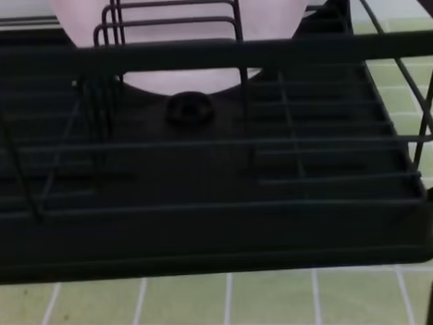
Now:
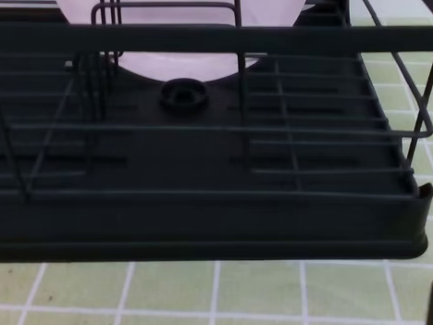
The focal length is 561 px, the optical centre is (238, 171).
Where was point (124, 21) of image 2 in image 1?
[127, 40]
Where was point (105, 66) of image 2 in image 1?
[111, 84]
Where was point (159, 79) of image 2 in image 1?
[164, 93]
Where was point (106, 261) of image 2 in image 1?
[119, 278]
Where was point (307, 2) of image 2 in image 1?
[308, 9]
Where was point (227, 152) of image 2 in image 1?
[234, 163]
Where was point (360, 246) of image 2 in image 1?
[371, 252]
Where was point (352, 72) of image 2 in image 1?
[355, 77]
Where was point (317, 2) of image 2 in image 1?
[318, 8]
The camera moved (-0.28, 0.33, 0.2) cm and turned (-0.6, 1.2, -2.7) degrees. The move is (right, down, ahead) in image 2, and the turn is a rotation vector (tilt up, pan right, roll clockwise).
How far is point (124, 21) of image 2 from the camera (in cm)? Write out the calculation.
Match in image 1: (127, 40)
Lens distortion: small
Corrected for the turn = (127, 40) rotated by (0.6, -1.2, 2.7) degrees = (121, 28)
Disparity in y = 28 - 21 = 7 px, too small to triangulate
Depth by eye: about 48.5 cm
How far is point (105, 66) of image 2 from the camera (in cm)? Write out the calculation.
Match in image 1: (111, 84)
Lens distortion: small
Corrected for the turn = (111, 84) rotated by (0.6, -1.2, 2.7) degrees = (103, 71)
Disparity in y = 71 - 66 = 5 px, too small to triangulate
Depth by eye: about 45.0 cm
